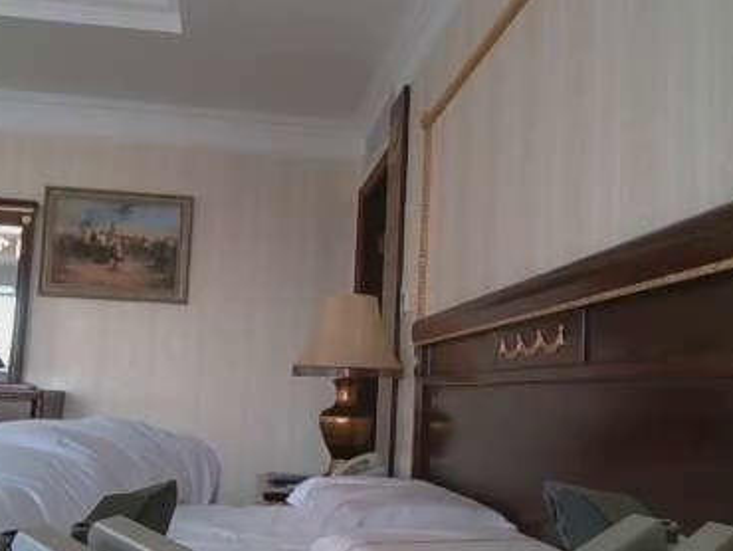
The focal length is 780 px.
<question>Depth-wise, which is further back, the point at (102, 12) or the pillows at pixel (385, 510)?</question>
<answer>point at (102, 12)</answer>
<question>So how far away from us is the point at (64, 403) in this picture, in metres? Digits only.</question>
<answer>3.993</answer>
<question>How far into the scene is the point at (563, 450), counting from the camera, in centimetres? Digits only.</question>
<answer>148.1</answer>
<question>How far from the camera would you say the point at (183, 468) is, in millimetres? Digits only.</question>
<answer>2153</answer>
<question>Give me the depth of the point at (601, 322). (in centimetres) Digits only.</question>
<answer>138.2</answer>
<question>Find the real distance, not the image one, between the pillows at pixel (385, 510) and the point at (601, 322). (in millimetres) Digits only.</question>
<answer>637</answer>
